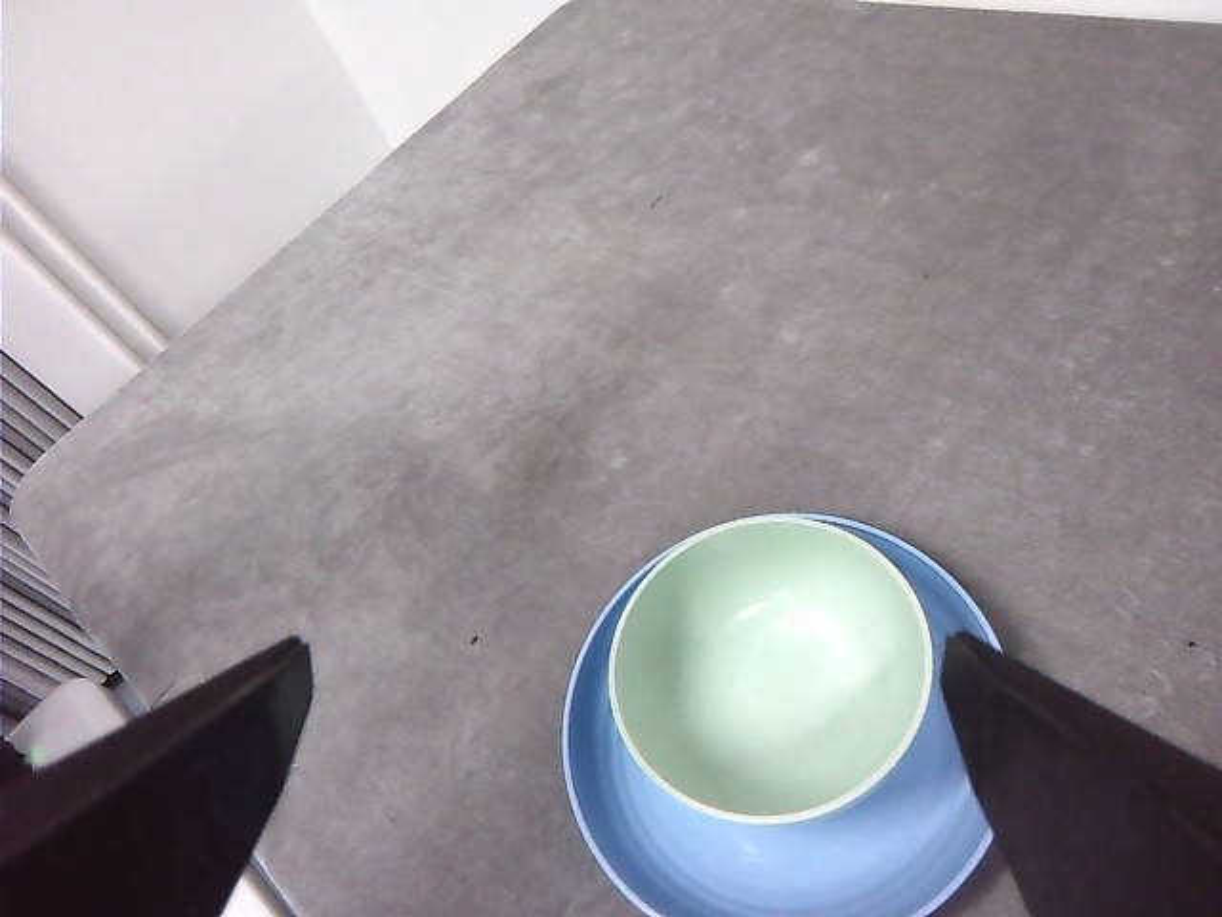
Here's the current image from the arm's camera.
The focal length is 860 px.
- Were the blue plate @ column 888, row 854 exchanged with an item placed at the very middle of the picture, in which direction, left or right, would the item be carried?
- right
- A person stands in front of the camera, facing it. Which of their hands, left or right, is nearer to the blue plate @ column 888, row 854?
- left
